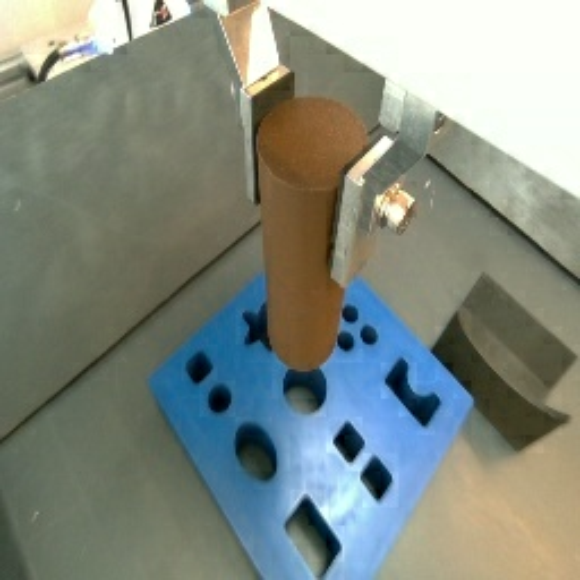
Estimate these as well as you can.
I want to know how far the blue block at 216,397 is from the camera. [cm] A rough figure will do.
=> 35 centimetres
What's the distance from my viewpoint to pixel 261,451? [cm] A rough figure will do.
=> 36 centimetres
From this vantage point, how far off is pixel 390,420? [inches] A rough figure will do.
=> 13 inches
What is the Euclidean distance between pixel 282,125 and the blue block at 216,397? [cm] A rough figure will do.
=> 26 centimetres
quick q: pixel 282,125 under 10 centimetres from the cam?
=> no
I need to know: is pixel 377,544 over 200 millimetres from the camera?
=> yes
